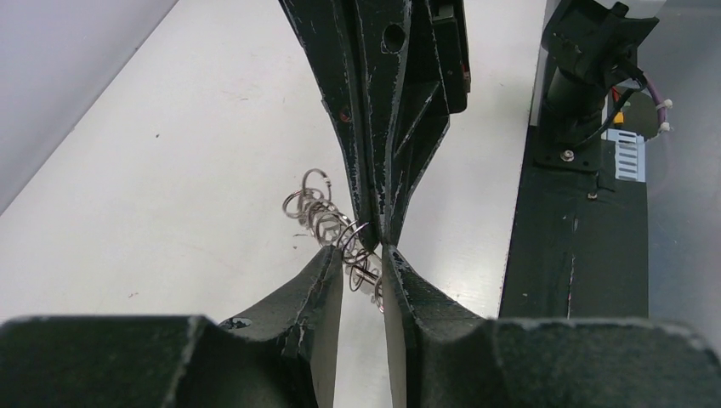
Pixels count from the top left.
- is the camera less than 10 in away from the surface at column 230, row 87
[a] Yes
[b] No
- [b] No
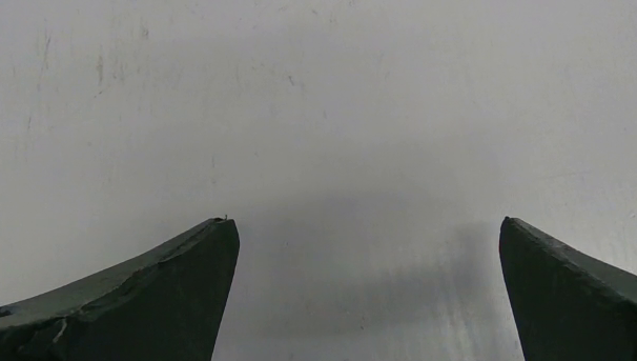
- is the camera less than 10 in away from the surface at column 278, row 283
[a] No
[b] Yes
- [b] Yes
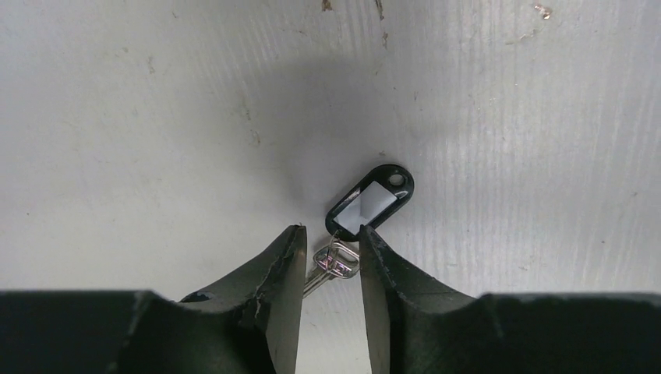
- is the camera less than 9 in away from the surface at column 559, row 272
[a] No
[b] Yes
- [b] Yes
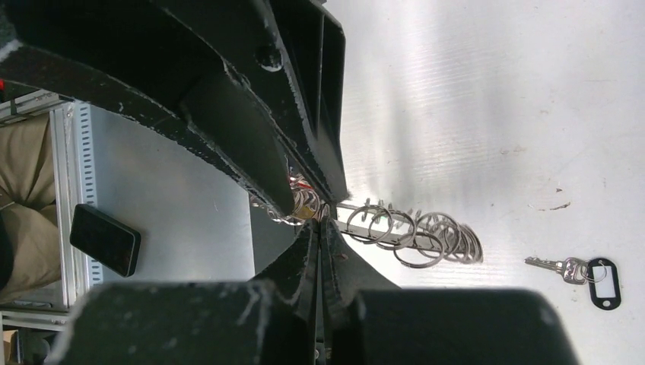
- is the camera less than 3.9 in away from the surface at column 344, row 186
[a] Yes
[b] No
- [b] No
